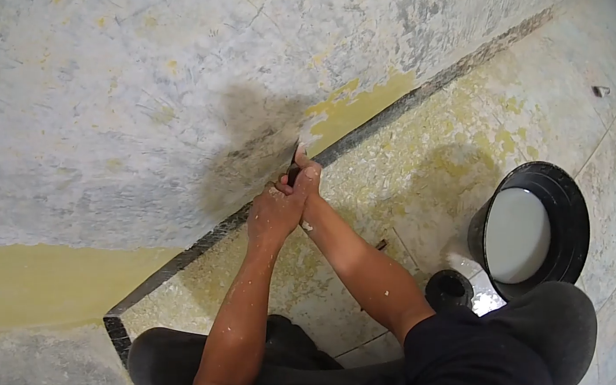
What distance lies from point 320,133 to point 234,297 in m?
0.319

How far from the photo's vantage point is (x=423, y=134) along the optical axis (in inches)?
23.92

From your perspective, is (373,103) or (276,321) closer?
(373,103)

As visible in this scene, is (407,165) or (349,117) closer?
(349,117)

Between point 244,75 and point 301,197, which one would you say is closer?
point 244,75

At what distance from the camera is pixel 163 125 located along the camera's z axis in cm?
27.0

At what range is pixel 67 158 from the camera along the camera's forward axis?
20.7 centimetres

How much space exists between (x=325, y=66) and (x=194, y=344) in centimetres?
43.2

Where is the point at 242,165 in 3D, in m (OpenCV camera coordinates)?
(-0.111, -0.047, 0.450)

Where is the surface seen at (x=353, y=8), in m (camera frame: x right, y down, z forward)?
(0.055, -0.212, 0.257)

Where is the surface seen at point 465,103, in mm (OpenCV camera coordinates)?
(405, -228, 583)

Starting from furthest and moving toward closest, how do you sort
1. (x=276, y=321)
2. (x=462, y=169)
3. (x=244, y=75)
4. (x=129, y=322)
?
(x=129, y=322), (x=276, y=321), (x=462, y=169), (x=244, y=75)

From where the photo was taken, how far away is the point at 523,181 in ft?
1.214

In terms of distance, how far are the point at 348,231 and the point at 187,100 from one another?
0.294 metres

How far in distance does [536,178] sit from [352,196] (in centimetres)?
41.8

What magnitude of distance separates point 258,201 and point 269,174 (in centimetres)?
10.8

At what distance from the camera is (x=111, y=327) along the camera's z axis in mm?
770

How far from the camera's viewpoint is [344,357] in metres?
0.592

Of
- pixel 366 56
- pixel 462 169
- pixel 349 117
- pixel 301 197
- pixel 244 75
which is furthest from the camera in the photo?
pixel 462 169

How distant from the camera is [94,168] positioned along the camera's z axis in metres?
0.249

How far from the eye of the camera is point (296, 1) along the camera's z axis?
219 millimetres

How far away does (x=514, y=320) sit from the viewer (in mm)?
189

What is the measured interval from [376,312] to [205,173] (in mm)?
348
